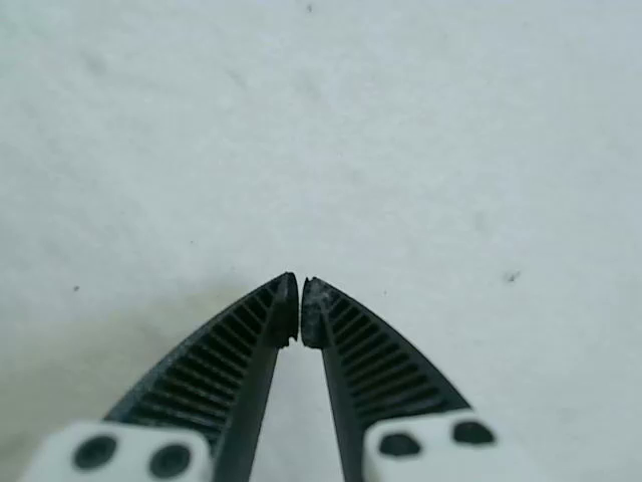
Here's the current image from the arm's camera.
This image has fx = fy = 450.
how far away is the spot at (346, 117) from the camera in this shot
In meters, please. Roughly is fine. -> 0.16 metres
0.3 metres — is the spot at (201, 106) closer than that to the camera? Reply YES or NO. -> YES
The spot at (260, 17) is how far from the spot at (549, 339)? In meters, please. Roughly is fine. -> 0.16 metres
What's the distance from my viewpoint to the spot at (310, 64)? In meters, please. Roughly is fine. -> 0.16 metres
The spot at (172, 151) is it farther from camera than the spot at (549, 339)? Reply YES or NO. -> NO
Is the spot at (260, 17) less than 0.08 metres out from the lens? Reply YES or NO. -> NO
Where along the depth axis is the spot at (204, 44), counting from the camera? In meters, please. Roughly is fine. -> 0.15 metres
